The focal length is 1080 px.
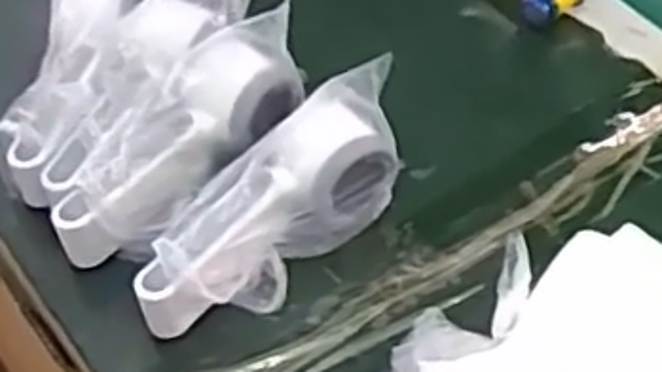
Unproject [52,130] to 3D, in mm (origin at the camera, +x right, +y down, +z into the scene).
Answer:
(-158, -32, 630)

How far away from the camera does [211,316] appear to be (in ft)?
1.944

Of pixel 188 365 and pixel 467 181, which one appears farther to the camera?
pixel 467 181

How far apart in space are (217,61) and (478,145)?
171 millimetres

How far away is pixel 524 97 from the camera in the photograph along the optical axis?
70.8 cm

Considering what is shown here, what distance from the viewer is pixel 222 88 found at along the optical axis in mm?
645

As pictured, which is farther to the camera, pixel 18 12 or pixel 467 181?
pixel 18 12

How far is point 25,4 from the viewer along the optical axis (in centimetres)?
77.9

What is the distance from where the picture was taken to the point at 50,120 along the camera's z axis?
630 millimetres

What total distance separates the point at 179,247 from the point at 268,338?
6.9cm

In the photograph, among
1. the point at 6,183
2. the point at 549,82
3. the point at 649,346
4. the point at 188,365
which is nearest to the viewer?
the point at 649,346

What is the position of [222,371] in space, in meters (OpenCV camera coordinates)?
(-0.056, 0.097, 0.572)

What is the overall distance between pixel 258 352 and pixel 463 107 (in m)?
0.224

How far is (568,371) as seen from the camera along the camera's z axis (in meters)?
0.518

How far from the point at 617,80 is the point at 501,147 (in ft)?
0.318

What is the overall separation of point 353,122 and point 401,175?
68mm

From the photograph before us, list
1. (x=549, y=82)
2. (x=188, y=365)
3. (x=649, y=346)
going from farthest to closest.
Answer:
1. (x=549, y=82)
2. (x=188, y=365)
3. (x=649, y=346)

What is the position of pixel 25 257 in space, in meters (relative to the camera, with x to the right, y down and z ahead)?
(-0.176, 0.041, 0.641)

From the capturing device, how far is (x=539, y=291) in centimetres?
54.4

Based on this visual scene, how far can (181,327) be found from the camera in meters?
0.587

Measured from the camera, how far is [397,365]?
1.783ft

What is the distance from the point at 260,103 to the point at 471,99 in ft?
0.481

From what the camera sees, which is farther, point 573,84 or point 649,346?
point 573,84
